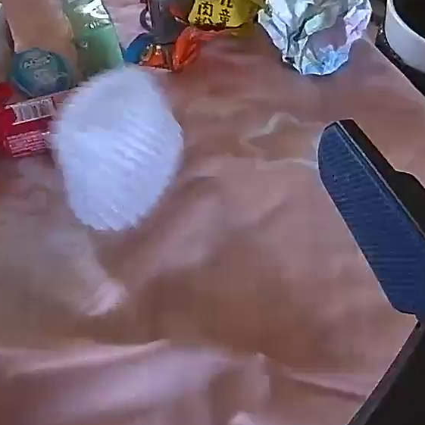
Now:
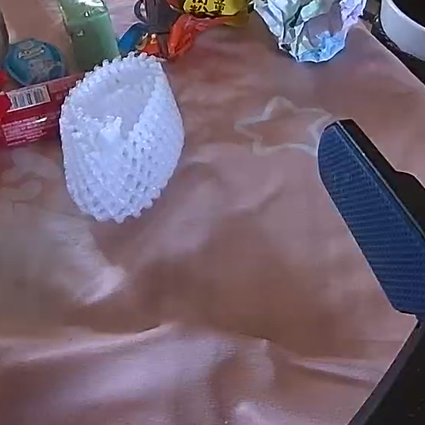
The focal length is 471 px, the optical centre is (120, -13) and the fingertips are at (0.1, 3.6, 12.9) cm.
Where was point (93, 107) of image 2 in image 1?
[97, 116]
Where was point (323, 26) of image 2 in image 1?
[326, 40]
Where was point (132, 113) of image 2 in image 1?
[136, 124]
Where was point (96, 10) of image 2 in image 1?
[101, 21]
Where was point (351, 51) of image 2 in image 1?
[355, 64]
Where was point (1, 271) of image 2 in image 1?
[6, 283]
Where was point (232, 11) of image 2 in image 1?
[237, 23]
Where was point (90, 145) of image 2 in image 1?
[94, 155]
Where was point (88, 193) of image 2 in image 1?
[92, 207]
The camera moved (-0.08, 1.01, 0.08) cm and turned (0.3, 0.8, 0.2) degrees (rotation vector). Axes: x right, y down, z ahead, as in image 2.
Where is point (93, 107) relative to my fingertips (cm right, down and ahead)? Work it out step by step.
In image 1: (97, 116)
Lens distortion: too large to triangulate
Estimated depth: about 22.7 cm
Right of the camera = (x - centre x) * depth / focal length = (93 - 120) * 22.7 / 471 = -1.3 cm
Down from the camera = (y - centre y) * depth / focal length = (107 - (-13)) * 22.7 / 471 = 5.8 cm
Offset = (right, down, depth) - fingertips = (-1.3, 5.8, 22.7) - (0.1, 3.6, 12.9) = (-1.4, 2.2, 9.8) cm
Would closing now pinch that exact spot? no
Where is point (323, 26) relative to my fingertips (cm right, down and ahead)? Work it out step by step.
In image 1: (326, 40)
Lens distortion: too large to triangulate
Estimated depth: about 29.2 cm
Right of the camera: about 13.5 cm
Down from the camera: about 2.6 cm
Offset = (right, down, depth) - fingertips = (13.5, 2.6, 29.2) - (0.1, 3.6, 12.9) = (13.4, -1.0, 16.3) cm
Would closing now pinch that exact spot? no
